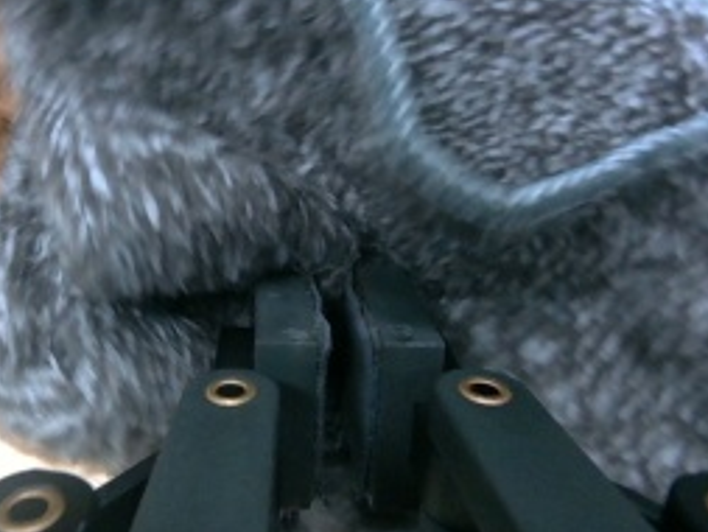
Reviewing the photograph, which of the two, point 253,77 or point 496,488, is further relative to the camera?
point 253,77

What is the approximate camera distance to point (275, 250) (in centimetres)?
9.1

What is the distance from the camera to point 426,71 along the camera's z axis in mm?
92

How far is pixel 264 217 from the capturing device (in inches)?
3.46

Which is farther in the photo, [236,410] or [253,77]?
[253,77]

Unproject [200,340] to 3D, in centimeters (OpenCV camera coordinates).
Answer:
(-2.4, 1.1, 9.1)

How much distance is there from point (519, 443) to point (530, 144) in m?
0.05

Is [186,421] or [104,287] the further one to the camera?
[104,287]

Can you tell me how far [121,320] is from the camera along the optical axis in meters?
0.09

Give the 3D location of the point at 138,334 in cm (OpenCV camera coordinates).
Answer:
(-3.2, 1.0, 8.8)

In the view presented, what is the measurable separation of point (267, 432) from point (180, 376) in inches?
1.19

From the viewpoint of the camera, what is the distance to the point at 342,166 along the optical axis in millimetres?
95

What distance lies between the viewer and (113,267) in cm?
8.3

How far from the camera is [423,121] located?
9.2cm

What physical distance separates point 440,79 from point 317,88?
1.8cm

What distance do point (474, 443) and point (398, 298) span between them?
0.03m

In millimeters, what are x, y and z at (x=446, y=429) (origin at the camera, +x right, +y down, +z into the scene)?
(10, 18, 68)

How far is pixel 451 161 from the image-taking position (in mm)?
92

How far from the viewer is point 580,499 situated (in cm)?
5.7
